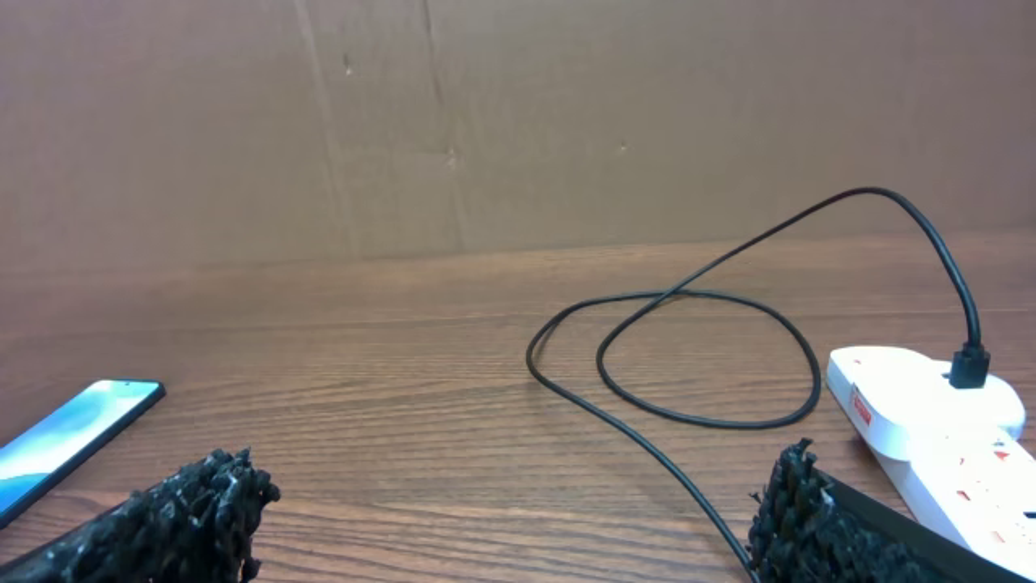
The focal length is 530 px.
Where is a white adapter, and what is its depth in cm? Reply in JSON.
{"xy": [941, 429], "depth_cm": 26.3}
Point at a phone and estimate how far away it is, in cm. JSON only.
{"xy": [62, 439], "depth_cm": 39.3}
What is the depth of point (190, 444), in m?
0.38
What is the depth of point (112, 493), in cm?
34.9
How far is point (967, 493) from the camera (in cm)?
24.6
